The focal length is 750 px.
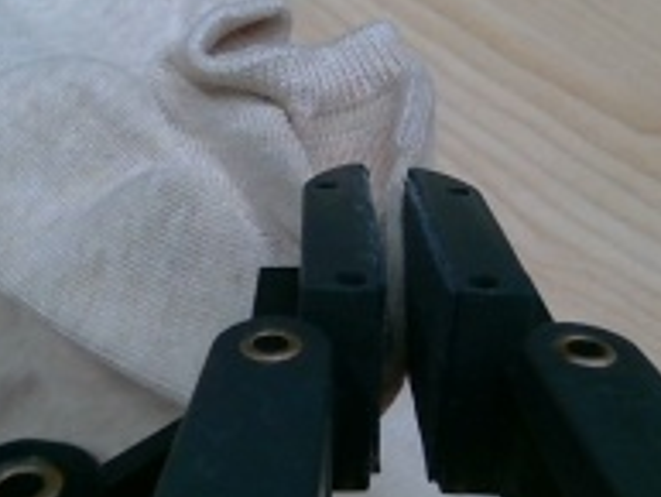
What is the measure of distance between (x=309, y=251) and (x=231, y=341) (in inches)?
0.59

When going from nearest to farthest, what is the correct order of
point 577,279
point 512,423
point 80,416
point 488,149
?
point 512,423, point 80,416, point 577,279, point 488,149

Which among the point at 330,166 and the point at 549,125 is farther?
the point at 549,125

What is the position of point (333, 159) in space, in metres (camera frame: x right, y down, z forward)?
(0.000, -0.013, 0.107)

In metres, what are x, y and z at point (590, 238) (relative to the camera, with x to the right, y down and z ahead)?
(0.066, -0.003, 0.190)

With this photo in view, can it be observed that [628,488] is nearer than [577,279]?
Yes

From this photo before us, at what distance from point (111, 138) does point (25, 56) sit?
2.8 cm

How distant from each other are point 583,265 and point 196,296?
119 millimetres

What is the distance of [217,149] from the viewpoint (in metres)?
0.103

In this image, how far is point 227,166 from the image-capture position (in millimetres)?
102

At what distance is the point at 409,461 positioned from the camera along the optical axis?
15.1 cm

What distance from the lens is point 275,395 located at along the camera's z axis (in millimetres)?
64

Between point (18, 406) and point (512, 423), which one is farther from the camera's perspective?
point (18, 406)

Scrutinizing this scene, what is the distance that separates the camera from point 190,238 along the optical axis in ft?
0.317

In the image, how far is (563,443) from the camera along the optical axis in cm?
6.0

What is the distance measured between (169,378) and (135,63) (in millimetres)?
56

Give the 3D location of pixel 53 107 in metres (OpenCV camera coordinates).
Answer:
(-0.040, -0.020, 0.105)

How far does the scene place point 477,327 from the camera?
0.238 feet

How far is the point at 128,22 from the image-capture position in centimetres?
12.9

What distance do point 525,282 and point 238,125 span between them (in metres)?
0.048

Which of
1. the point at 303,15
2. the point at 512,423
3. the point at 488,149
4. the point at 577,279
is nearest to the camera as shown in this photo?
the point at 512,423

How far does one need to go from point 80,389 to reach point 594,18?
0.642 feet

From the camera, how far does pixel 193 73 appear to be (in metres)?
0.108
